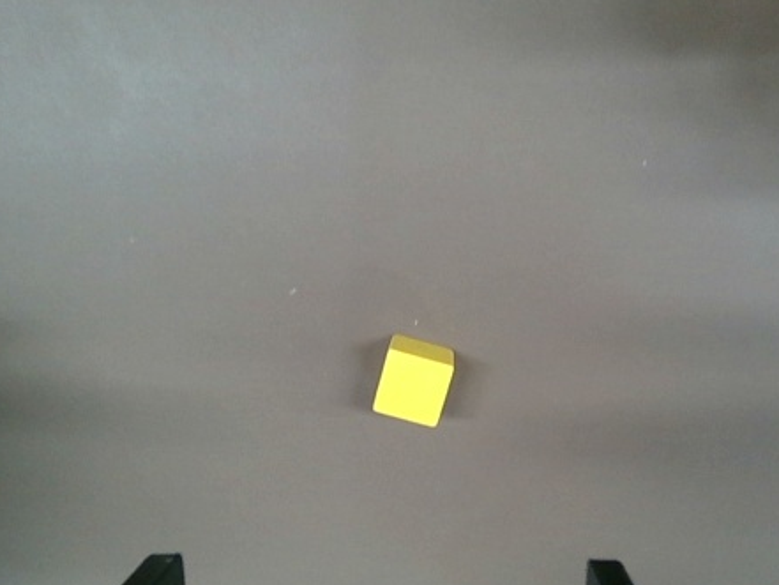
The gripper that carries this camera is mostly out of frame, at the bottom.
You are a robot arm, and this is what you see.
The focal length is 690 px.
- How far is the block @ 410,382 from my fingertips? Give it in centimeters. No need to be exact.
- 34 cm.
